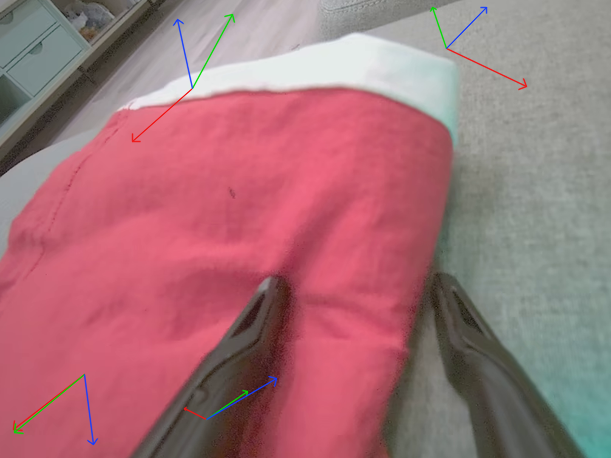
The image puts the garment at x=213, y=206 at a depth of 116 millimetres.
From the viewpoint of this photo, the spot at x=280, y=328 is 94 millimetres away.
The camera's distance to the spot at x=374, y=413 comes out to 73 millimetres.
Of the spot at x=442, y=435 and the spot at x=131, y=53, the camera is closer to the spot at x=442, y=435.
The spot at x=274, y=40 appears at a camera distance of 1421 millimetres.
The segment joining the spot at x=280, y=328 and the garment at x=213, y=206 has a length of 45 millimetres.
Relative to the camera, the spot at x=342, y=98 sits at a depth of 104 millimetres.
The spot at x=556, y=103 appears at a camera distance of 113 millimetres.
